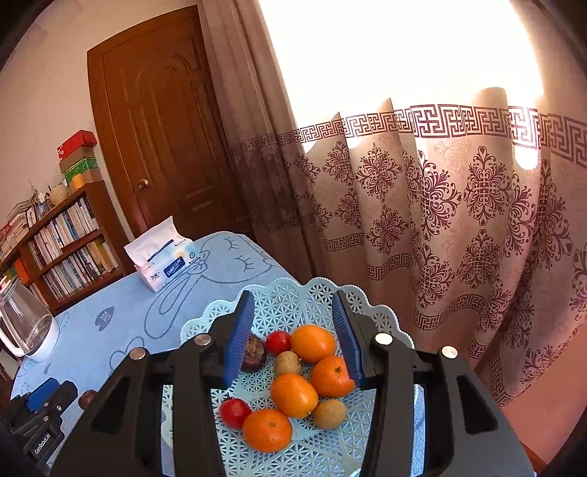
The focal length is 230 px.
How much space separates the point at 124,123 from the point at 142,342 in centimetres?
135.2

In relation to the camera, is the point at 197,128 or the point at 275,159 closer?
the point at 275,159

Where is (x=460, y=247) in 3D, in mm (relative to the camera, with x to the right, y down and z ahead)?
(312, 14, 328)

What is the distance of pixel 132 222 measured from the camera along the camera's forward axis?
117.1cm

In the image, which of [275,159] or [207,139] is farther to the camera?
[207,139]

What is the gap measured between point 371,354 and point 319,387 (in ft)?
0.364

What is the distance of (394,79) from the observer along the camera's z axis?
0.362 metres

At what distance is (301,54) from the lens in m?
0.523

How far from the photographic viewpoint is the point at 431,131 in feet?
0.800

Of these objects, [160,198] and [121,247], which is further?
[160,198]

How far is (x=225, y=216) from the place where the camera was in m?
1.388

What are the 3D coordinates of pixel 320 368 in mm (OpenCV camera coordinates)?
(24, 105, 163)

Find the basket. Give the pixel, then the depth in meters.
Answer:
[286,304], 0.244 meters

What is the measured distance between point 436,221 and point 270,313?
0.933ft

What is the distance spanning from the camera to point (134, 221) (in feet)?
3.851

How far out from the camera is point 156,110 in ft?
3.313

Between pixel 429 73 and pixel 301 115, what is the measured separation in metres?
0.439

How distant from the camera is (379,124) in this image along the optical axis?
1.485 ft
